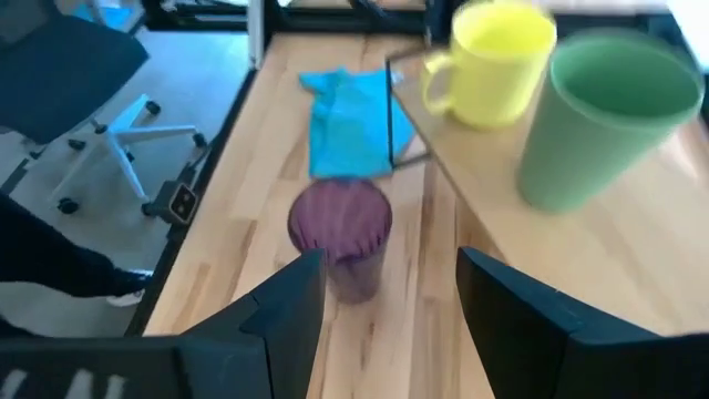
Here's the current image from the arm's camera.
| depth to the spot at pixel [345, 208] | 12.5 inches. |
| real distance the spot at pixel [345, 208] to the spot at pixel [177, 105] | 78.5 inches. |
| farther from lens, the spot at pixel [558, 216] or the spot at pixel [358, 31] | The spot at pixel [358, 31]. |
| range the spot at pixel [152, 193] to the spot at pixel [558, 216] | 68.9 inches. |
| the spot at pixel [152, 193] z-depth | 64.7 inches. |
